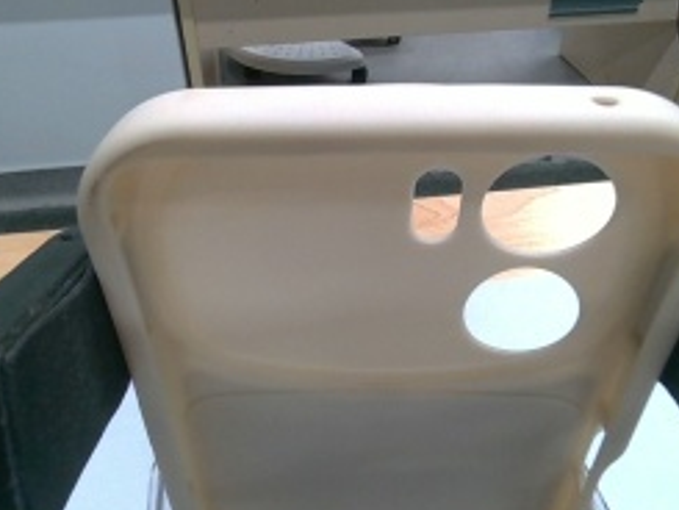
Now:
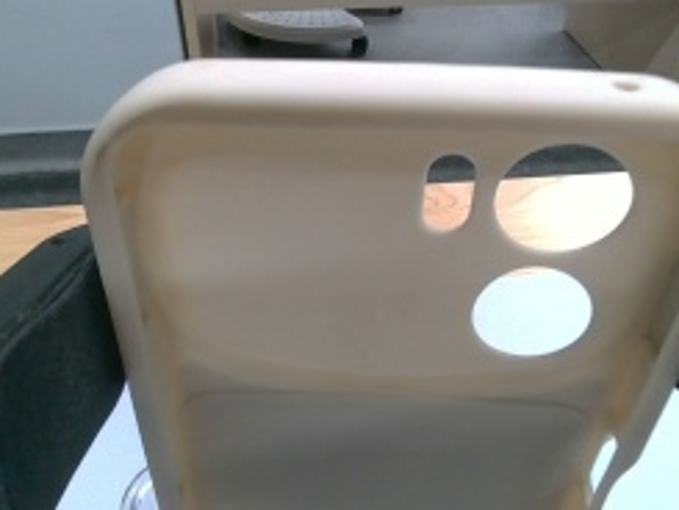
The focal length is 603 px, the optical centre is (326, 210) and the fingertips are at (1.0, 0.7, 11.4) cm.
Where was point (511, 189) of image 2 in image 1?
[509, 200]
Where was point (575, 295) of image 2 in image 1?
[563, 293]
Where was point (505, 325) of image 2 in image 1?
[496, 323]
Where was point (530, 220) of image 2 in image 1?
[528, 228]
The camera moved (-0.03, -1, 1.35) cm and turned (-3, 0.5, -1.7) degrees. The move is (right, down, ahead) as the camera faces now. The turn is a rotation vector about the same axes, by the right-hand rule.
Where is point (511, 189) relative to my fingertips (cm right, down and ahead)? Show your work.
Match in image 1: (509, 200)
Lens distortion: small
With the camera's turn undone = (509, 200) rotated by (3, -0.5, 1.7) degrees = (504, 174)
Shift in y = 174 - 189 = -15 px
Pixels from centre = 174 - 210 = -36 px
Depth = (focal length * move down - pixels from centre * move ahead) / shift = (603 * (-1) - (-36) * 1.35) / (-15) = (-603 - (-48.6)) / (-15) = -554.4 / (-15) = 37.0 cm
Right of the camera = (x - centre x) * depth / focal length = (511 - 326) * 37.0 / 603 = 11.4 cm
Down from the camera = (y - centre y) * depth / focal length = (189 - 210) * 37.0 / 603 = -1.3 cm
From the fingertips = (right, down, depth) - fingertips = (11.4, -1.3, 37.0) - (1.0, 0.7, 11.4) = (10.4, -2.0, 25.6) cm
Would closing now pinch that exact spot? no
